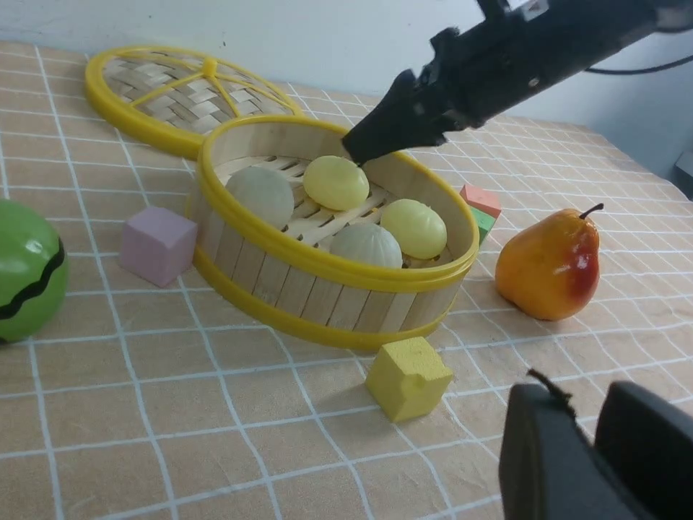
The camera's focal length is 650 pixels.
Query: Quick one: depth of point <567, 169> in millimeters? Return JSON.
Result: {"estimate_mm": 924}
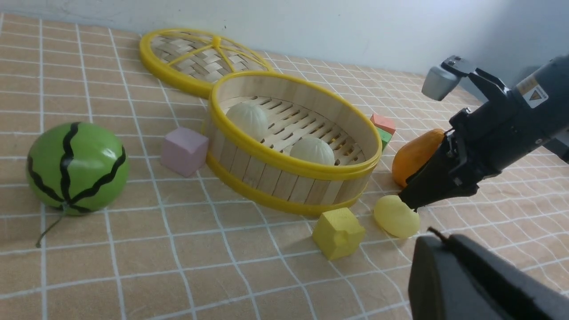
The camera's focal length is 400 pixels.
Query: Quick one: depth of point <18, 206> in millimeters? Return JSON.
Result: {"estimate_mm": 324}
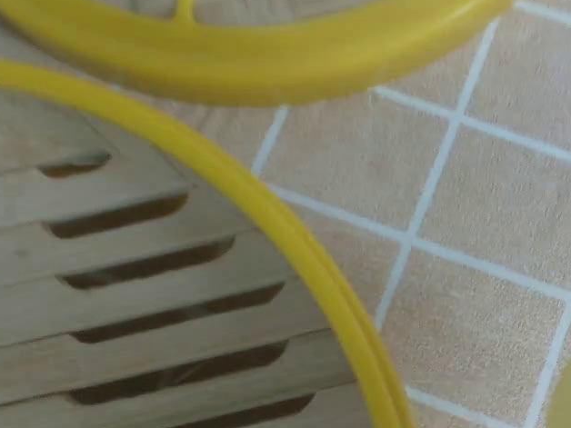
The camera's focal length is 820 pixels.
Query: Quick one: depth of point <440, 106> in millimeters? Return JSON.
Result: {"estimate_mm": 235}
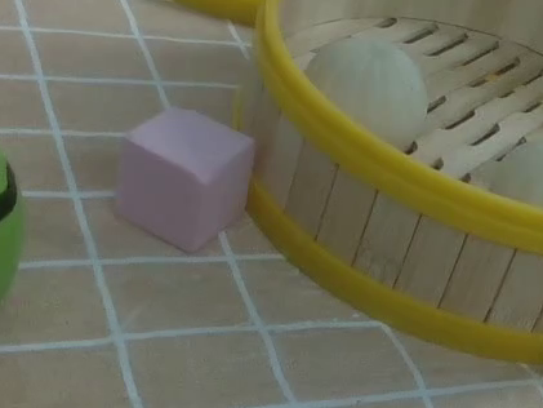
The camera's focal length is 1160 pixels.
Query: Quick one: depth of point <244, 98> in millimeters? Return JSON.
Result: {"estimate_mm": 464}
